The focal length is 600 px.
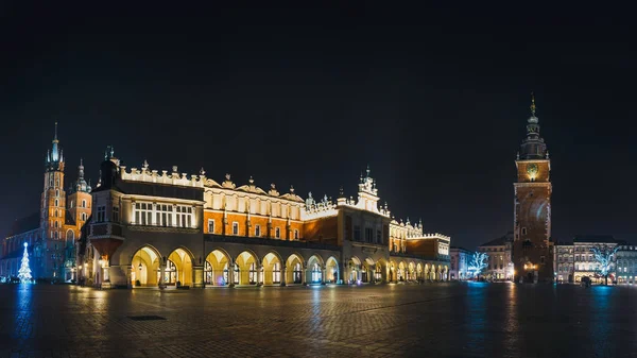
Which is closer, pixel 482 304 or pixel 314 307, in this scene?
pixel 314 307

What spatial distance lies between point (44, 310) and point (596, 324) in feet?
63.9

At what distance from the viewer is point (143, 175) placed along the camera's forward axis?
54.2 m

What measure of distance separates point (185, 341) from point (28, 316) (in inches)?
369

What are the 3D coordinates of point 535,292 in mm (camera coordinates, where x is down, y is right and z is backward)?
(9404, 17972, -49312)

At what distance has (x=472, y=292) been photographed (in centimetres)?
4756

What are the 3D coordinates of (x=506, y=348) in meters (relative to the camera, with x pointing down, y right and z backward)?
(3.63, 4.03, -12.73)

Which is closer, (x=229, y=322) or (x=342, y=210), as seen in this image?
(x=229, y=322)

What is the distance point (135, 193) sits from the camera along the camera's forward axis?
52188 mm

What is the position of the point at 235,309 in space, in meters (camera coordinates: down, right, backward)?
(5.22, -3.33, -23.83)

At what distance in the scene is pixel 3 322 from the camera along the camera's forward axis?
17.9 m

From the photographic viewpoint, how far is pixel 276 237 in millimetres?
76000

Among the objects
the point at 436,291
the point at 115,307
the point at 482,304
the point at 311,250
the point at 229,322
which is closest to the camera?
the point at 229,322

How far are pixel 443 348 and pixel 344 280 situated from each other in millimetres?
62954

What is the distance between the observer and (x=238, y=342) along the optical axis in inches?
534

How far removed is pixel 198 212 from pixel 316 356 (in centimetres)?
4624

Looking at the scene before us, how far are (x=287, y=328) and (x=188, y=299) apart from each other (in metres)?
16.9

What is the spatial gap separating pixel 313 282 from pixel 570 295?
3760 cm

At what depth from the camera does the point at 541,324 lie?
18328 mm

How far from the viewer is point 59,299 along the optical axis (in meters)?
31.4

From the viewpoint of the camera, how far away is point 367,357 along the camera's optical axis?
1148 centimetres

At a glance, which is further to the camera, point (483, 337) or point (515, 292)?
point (515, 292)

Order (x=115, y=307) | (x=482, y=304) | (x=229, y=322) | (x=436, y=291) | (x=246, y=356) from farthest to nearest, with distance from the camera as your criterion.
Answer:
(x=436, y=291) → (x=482, y=304) → (x=115, y=307) → (x=229, y=322) → (x=246, y=356)
